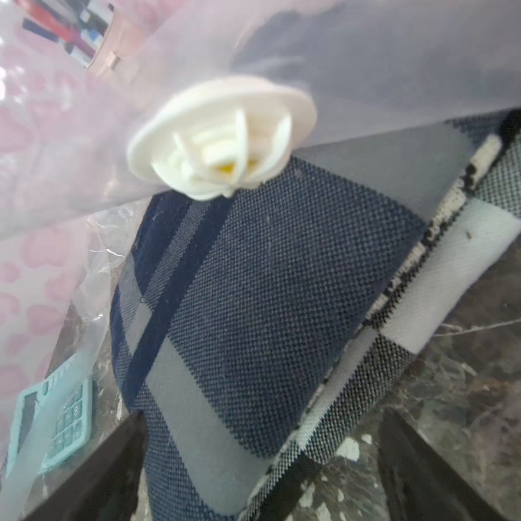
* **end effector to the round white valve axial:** 2.9 cm
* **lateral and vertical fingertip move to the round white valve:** left by 0.7 cm; up by 7.5 cm
